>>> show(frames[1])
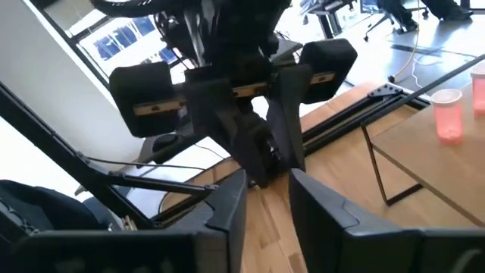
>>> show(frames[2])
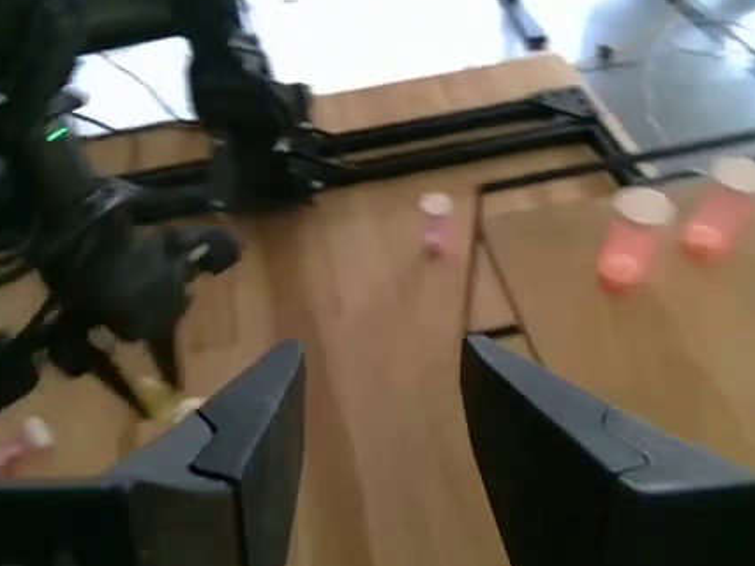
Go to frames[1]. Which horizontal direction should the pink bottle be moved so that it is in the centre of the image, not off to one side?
left
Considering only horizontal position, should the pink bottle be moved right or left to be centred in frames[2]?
left
